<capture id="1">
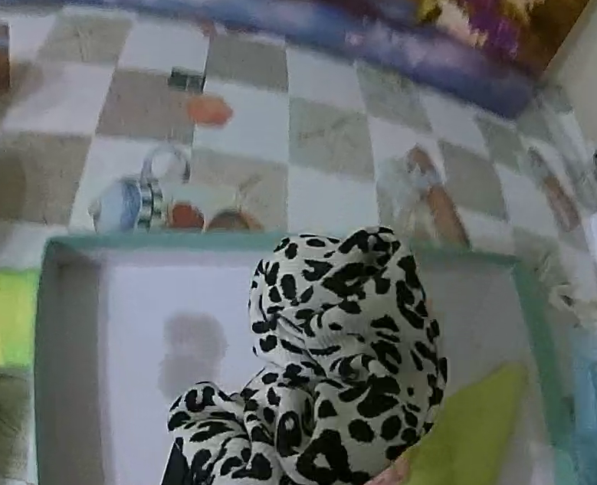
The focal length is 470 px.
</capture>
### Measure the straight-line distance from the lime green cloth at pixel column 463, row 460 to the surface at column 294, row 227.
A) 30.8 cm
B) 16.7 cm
B)

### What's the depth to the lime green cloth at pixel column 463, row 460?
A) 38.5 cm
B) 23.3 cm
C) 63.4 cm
B)

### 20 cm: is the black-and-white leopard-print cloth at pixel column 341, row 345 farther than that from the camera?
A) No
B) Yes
A)

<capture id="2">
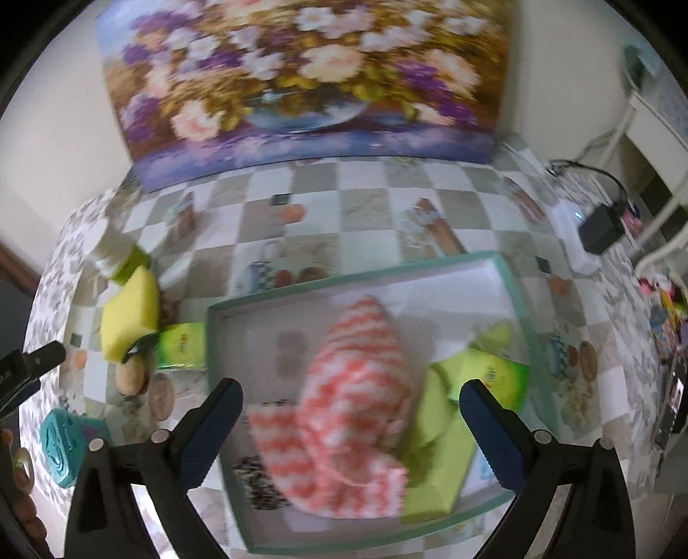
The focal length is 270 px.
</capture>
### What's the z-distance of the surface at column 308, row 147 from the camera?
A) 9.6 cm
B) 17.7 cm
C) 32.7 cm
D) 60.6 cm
C)

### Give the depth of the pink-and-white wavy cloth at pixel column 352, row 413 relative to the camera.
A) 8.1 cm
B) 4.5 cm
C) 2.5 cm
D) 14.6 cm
D)

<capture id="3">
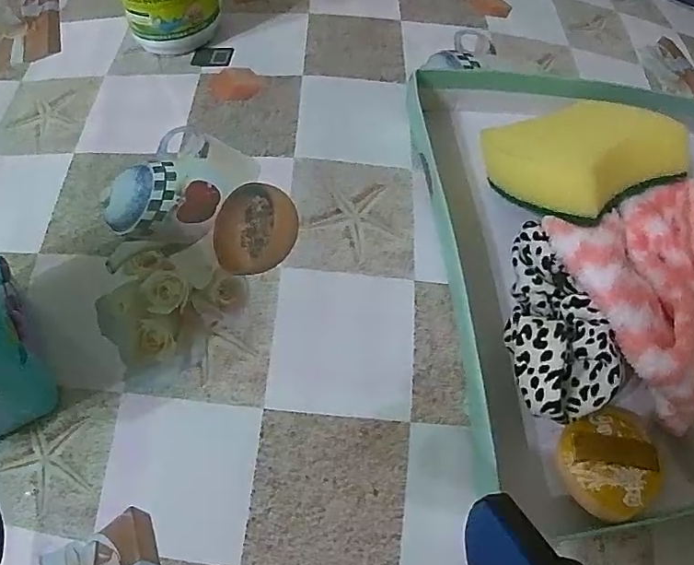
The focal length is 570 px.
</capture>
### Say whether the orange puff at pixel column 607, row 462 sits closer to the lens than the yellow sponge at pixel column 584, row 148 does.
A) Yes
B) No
A)

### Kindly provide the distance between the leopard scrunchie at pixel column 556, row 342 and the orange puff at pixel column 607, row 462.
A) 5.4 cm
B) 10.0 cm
A)

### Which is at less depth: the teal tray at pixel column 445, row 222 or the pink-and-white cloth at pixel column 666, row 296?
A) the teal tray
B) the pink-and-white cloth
B)

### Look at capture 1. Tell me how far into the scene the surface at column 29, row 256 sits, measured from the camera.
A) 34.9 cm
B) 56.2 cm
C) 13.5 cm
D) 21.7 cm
D)

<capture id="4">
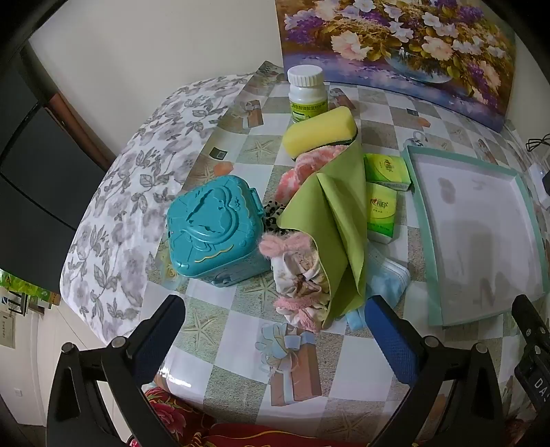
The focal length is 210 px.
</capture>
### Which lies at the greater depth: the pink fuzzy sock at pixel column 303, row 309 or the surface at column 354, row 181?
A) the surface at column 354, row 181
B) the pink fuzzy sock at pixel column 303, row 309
A)

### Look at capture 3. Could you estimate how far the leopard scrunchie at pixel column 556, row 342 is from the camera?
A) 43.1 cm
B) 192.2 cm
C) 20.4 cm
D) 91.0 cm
C)

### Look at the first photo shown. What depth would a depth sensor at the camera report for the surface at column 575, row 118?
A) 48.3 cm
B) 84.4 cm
A)

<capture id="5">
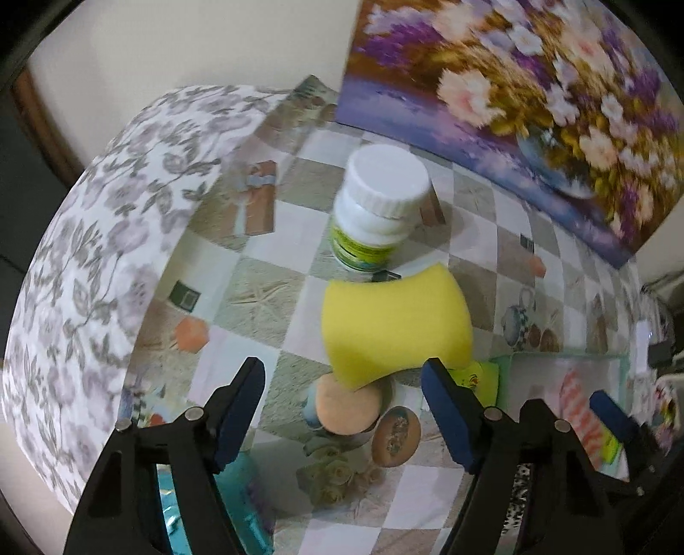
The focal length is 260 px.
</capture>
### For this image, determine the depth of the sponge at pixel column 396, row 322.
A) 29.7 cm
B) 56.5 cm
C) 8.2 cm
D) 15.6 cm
D)

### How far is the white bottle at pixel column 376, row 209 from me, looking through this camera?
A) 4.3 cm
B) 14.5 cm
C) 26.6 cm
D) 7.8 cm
B)

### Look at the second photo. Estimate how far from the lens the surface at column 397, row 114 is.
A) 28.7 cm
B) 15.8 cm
A)

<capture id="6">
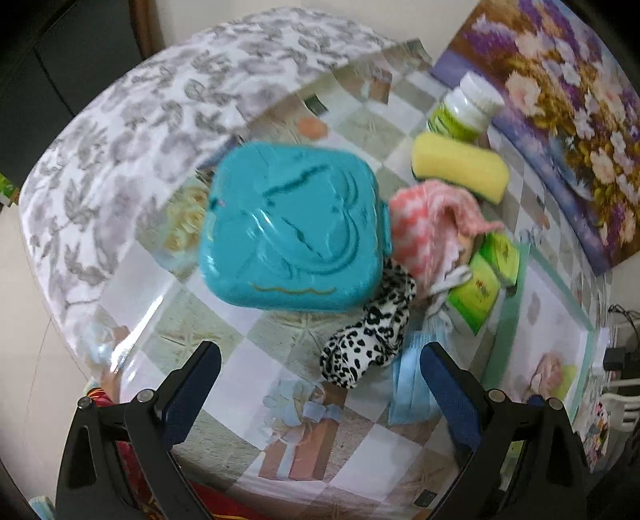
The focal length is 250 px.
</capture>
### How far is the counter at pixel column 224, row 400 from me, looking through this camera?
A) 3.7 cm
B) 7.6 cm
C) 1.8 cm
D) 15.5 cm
D)

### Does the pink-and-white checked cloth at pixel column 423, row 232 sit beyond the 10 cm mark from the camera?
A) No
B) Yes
B)

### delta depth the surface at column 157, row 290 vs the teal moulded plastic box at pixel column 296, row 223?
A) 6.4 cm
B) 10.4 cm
A)

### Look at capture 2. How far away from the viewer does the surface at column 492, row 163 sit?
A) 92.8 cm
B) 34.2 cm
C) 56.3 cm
B)

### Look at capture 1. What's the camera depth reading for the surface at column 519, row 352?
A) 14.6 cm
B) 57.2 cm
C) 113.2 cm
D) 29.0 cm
D)

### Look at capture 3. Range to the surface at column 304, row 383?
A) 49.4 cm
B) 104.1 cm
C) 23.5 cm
C)

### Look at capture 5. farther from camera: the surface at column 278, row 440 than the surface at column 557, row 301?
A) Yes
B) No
B)

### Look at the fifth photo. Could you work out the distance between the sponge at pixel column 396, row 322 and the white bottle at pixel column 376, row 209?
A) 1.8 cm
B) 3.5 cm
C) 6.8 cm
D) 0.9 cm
C)

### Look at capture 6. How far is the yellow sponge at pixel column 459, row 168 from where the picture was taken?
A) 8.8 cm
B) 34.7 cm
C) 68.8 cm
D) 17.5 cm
D)

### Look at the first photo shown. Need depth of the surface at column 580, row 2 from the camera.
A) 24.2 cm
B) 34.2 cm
B)

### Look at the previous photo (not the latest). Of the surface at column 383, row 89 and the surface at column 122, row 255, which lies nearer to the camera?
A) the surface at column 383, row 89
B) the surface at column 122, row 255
B)

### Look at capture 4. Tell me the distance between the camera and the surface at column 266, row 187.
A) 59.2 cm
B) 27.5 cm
B)

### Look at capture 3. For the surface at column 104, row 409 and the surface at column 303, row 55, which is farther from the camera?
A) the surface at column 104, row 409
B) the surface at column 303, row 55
B)

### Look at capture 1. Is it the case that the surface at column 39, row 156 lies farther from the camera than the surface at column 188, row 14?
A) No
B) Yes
A)

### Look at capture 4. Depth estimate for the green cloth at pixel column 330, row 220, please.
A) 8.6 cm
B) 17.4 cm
B)

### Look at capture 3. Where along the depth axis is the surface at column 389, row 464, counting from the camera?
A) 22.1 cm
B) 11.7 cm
A)

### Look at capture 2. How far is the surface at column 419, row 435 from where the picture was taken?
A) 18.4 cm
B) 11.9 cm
A)

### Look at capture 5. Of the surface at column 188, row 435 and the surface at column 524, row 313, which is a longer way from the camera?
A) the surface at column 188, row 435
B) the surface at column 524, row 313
B)

